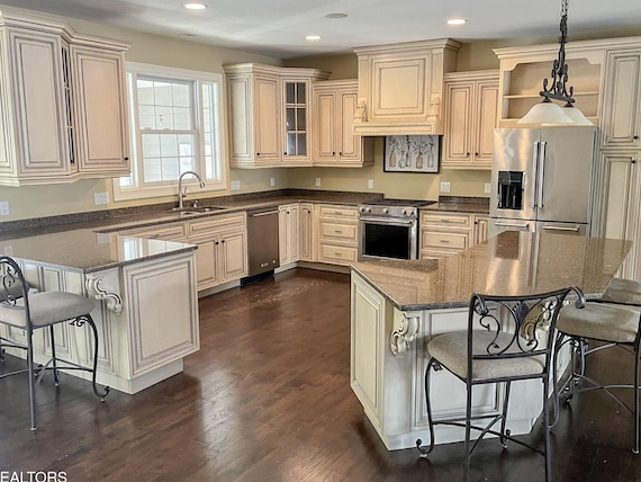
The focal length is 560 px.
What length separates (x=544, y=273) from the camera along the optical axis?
9.05 feet

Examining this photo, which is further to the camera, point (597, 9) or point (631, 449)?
point (597, 9)

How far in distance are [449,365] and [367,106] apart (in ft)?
13.7

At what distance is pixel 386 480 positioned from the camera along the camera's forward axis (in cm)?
248

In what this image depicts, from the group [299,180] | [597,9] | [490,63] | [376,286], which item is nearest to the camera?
[376,286]

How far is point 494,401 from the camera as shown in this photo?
108 inches

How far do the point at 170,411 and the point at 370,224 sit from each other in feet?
11.1

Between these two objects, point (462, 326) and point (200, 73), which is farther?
point (200, 73)

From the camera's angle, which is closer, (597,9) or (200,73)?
(597,9)

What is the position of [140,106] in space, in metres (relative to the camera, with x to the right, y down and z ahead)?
(-1.73, -1.29, 5.28)

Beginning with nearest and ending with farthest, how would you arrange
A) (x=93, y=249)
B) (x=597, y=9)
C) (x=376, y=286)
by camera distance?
(x=376, y=286) → (x=93, y=249) → (x=597, y=9)

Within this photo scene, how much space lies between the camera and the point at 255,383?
3484mm

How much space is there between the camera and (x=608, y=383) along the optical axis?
3482 mm

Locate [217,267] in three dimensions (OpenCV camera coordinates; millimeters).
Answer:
(-1015, 260, 5464)

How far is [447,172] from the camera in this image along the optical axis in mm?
6075

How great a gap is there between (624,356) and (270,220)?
3.60 metres

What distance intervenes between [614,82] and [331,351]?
10.6ft

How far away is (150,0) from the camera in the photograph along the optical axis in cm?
389

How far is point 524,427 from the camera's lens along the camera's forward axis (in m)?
2.84

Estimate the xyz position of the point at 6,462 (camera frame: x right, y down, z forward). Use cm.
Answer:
(-148, 104, 261)

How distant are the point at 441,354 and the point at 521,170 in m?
2.98

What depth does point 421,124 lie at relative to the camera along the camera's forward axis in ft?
18.7

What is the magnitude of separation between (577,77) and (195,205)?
12.7 feet
